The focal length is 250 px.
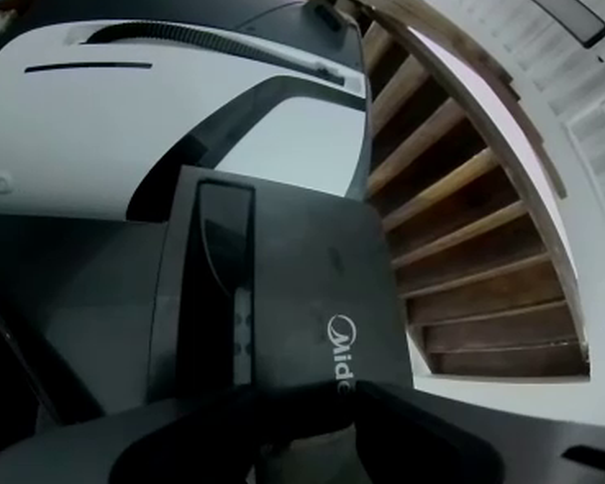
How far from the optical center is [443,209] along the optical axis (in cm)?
133.8

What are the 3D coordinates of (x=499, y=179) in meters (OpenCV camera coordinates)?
(0.959, -0.319, 1.022)

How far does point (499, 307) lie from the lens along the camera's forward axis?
3.921 feet

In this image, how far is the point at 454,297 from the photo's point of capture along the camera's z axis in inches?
59.09

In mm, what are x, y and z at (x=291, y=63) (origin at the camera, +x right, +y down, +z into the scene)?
(-22, -346, 429)

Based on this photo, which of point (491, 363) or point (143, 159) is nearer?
point (143, 159)

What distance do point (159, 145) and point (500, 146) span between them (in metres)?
1.265

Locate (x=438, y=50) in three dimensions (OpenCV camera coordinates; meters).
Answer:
(0.795, -1.148, 1.172)

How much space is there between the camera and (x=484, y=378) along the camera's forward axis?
1.359 m

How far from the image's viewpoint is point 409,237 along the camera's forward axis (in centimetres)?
157.6

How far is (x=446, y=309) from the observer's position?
5.066 ft

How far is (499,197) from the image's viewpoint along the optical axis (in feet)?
3.338

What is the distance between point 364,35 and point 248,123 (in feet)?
4.201

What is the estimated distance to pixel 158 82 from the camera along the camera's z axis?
33.0cm

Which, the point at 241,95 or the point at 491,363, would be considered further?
the point at 491,363

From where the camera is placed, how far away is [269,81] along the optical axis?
40.2 centimetres

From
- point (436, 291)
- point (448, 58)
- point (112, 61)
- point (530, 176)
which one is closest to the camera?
point (112, 61)

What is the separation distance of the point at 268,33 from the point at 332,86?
17.3 cm

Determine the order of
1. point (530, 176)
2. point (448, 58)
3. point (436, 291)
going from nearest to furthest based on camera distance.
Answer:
point (530, 176)
point (448, 58)
point (436, 291)

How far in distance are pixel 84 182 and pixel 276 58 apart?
39.1 centimetres

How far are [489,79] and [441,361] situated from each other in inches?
80.58

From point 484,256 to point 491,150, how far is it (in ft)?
1.938

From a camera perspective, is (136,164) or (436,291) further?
(436,291)
